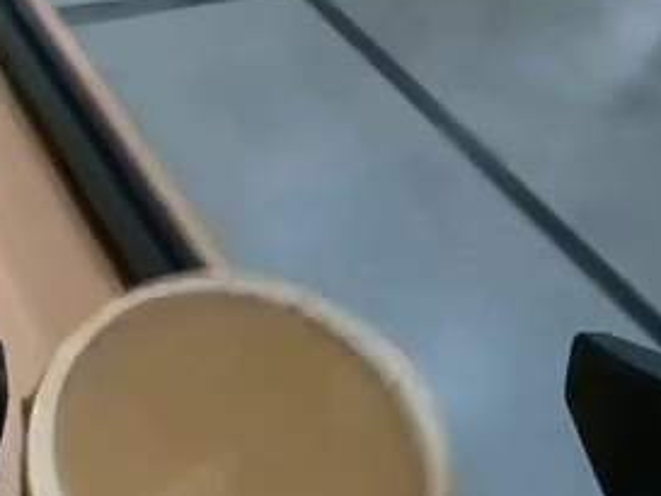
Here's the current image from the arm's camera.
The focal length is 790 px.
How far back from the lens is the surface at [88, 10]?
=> About 1792 mm.
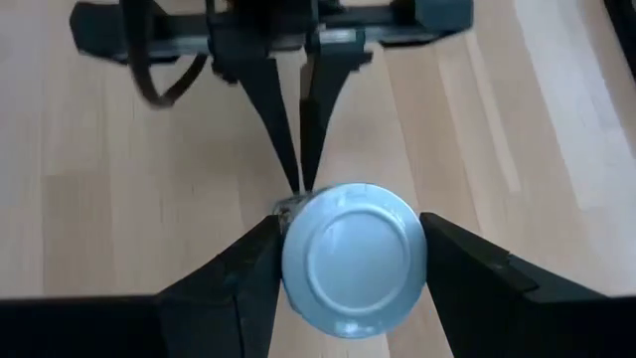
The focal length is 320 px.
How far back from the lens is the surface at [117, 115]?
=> About 254 mm.
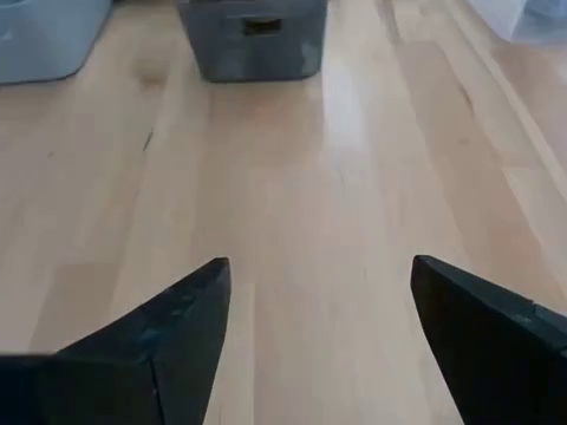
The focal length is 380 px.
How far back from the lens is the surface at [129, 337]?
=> About 63 mm.
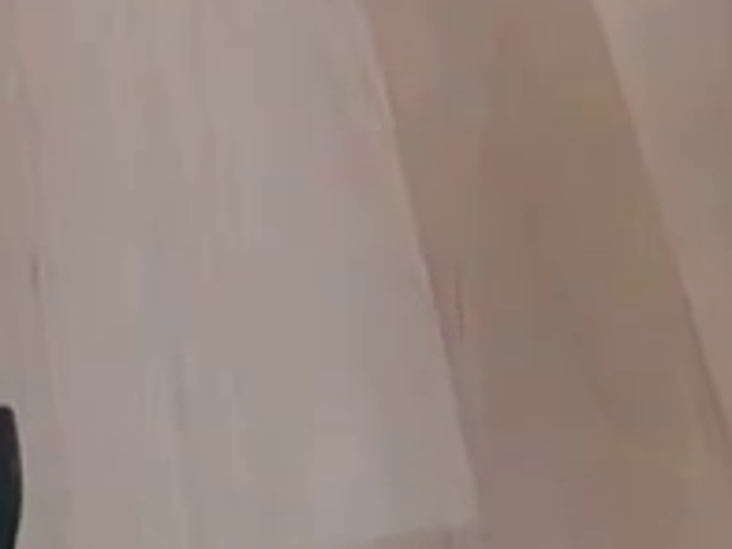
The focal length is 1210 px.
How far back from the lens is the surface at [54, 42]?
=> About 226 mm.
